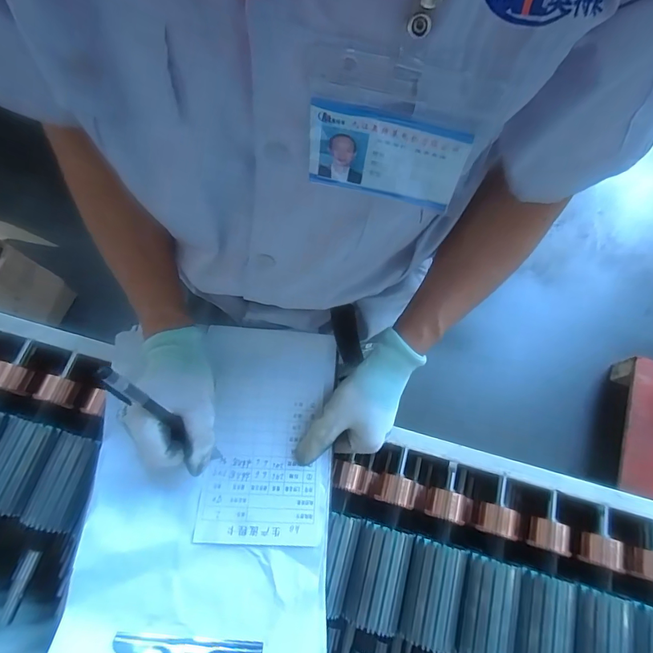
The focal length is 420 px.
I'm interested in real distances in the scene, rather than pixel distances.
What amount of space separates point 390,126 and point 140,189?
17.5cm

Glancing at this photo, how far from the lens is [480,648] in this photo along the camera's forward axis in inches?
14.76

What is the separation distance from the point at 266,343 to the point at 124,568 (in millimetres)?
231

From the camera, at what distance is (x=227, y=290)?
35.7cm

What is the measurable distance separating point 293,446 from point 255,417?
0.05 m

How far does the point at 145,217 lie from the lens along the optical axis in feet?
1.23

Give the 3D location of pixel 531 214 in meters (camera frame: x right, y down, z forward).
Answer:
(0.175, -0.096, 0.350)

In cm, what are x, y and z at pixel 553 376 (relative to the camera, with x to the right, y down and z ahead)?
(76.3, 16.8, 139.5)

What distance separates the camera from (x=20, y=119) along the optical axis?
1.48 m

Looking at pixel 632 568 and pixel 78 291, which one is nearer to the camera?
pixel 632 568

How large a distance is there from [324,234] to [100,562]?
33.3cm

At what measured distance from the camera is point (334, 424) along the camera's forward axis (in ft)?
1.27

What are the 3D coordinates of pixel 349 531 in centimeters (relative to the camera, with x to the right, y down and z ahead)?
(2.3, 19.6, 40.4)

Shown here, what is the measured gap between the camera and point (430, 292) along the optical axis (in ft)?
1.30

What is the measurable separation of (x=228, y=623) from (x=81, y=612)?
119 millimetres

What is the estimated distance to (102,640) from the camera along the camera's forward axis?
349 millimetres

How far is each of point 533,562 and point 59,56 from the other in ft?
1.82

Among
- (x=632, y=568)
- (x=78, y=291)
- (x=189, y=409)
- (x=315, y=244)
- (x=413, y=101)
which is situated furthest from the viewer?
(x=78, y=291)

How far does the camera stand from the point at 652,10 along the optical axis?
0.19m

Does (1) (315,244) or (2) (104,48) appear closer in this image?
(2) (104,48)

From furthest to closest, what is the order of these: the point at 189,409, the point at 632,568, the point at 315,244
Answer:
the point at 632,568 → the point at 189,409 → the point at 315,244

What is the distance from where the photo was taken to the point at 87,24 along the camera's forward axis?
0.677 ft

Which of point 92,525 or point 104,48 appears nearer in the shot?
point 104,48
